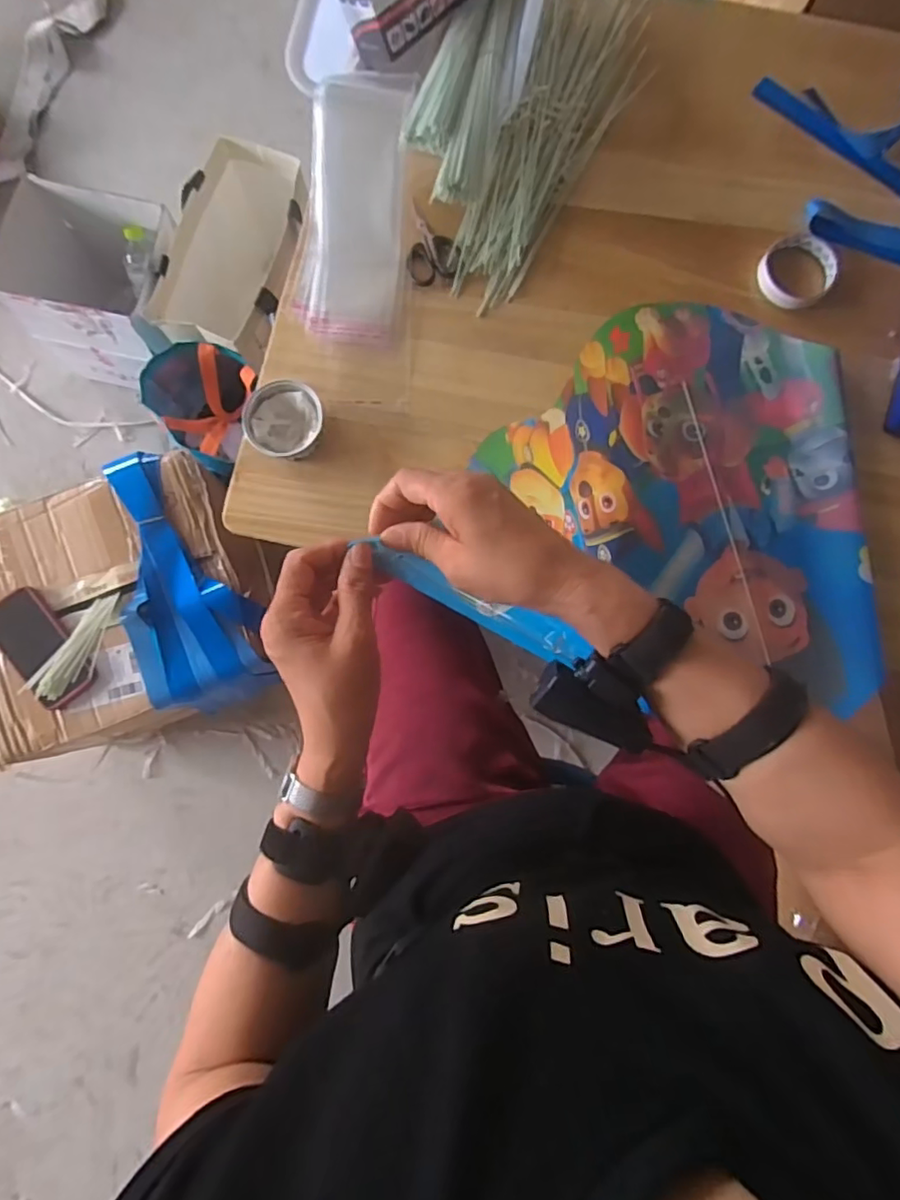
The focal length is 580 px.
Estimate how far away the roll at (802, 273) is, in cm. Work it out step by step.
Edge pixels: (755, 272), (839, 272)
Actual size: about 9.6 cm
Apparent size = 839 - 755 = 84 px
Depth = focal length * actual size / apparent size = 580 * 9.6 / 84 = 66.3 cm
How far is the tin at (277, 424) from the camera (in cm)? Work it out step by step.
Edge pixels: (241, 420), (323, 420)
Actual size: about 8.9 cm
Apparent size = 323 - 241 = 82 px
Depth = focal length * actual size / apparent size = 580 * 8.9 / 82 = 63.0 cm
